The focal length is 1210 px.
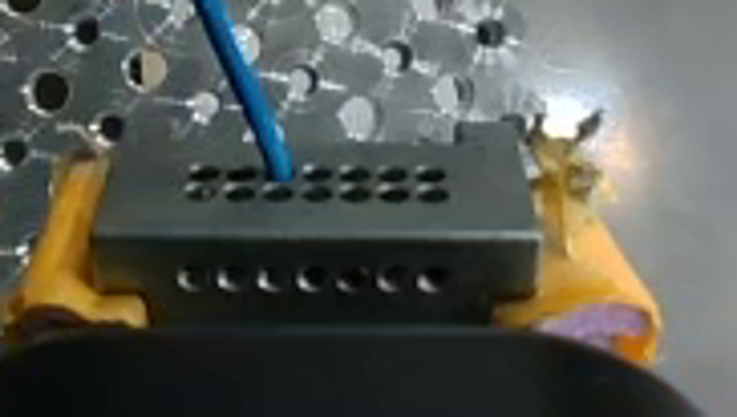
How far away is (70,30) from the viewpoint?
0.238m

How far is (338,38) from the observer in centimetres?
24.6

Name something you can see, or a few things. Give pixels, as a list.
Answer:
- black connector [309, 228]

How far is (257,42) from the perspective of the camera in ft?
0.805

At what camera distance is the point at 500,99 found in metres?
0.253

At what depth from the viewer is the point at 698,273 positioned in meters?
0.263

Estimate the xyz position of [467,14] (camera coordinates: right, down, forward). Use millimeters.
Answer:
(21, -40, 250)

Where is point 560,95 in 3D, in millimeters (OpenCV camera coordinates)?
(40, -24, 255)

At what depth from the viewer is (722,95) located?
0.260 metres

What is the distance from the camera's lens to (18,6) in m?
0.239

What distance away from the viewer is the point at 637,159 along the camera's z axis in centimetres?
25.9
